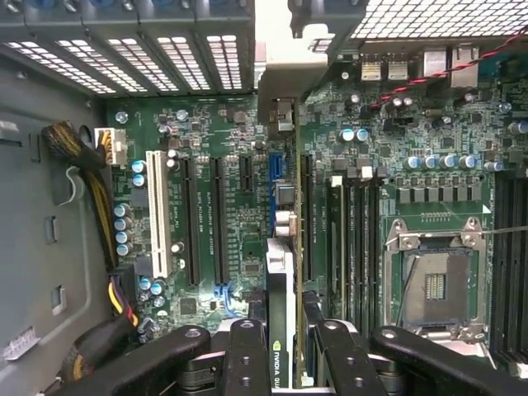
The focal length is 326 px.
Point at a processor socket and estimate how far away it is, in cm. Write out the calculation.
Pixel: (433, 285)
Edge pixels: (384, 279), (485, 279)
Size in the image = 485 - 384 = 101 px
Actual size ~ 7.7 cm
Depth = focal length * actual size / size in the image = 326 * 7.7 / 101 = 24.9 cm
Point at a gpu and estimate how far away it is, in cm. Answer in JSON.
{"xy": [281, 317], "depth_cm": 13.3}
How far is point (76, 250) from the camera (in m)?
0.20
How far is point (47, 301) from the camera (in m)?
0.17
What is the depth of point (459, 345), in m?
0.23
